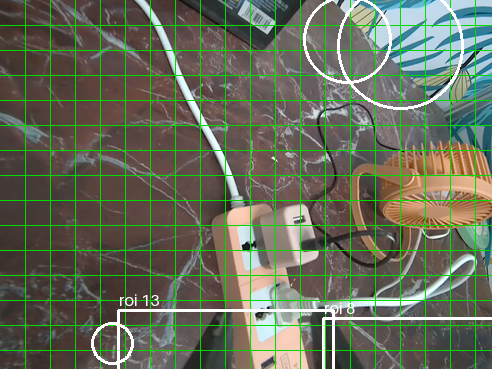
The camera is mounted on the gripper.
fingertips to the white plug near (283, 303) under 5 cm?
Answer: no
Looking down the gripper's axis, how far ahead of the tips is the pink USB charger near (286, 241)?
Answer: 7.9 cm
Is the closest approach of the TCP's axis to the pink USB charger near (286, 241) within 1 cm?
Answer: no
